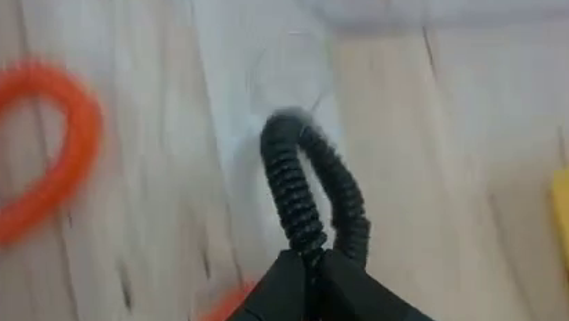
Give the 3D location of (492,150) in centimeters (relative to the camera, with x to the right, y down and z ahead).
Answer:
(7.6, -0.4, 16.8)

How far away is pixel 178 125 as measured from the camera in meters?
0.147

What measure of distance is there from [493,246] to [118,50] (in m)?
0.147

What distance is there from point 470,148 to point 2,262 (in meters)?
0.162

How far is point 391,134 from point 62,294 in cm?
12.1

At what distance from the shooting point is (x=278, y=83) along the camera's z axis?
0.512 feet

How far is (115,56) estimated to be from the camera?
0.147m

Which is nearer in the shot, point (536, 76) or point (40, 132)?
point (40, 132)

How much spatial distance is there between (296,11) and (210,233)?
0.269 ft

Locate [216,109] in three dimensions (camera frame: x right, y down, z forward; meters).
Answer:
(-0.023, -0.017, 0.151)

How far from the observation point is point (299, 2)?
0.161 metres

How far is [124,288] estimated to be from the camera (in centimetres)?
13.7

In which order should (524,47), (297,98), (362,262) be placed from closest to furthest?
(362,262) < (297,98) < (524,47)

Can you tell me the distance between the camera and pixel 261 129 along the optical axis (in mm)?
153

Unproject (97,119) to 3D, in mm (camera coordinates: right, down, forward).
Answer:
(-58, -13, 138)

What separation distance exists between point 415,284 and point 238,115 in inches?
3.32

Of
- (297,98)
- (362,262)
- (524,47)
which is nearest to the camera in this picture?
(362,262)

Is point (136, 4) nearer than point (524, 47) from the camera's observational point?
Yes

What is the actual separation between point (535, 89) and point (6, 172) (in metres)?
0.188

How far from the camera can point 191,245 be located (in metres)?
0.143

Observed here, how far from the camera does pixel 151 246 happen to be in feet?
0.461

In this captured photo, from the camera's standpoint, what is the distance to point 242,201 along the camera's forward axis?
0.148m

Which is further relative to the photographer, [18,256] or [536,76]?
[536,76]
